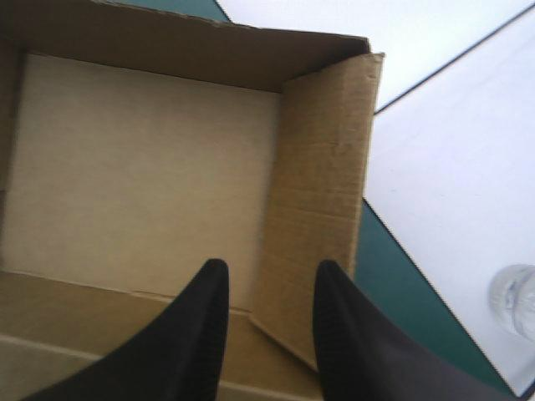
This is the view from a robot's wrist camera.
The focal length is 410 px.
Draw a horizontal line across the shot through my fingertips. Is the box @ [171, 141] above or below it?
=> Above.
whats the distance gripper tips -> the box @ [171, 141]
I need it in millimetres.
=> 235 mm.
